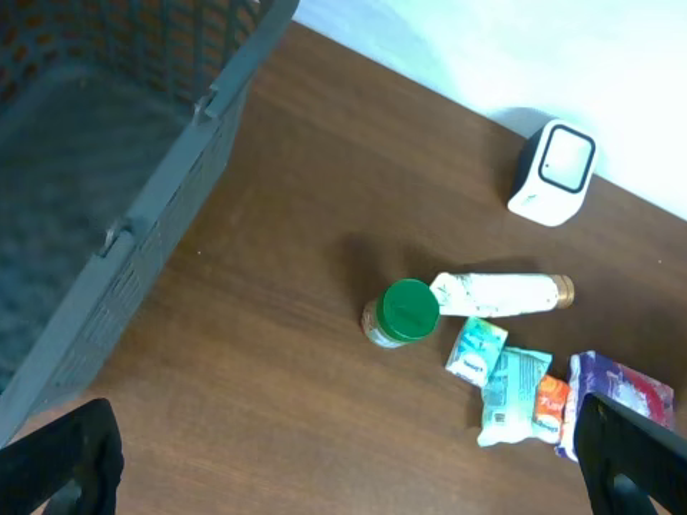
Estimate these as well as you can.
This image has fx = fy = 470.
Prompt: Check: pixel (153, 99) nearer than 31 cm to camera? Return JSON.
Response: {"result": false}

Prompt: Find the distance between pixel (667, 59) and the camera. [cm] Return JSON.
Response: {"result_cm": 55.0}

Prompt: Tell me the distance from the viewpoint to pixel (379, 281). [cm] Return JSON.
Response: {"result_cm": 59.7}

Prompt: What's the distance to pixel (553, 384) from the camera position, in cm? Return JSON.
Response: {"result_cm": 57.9}

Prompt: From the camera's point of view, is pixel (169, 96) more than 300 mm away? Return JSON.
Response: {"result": true}

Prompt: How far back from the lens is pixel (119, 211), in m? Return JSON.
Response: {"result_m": 0.508}

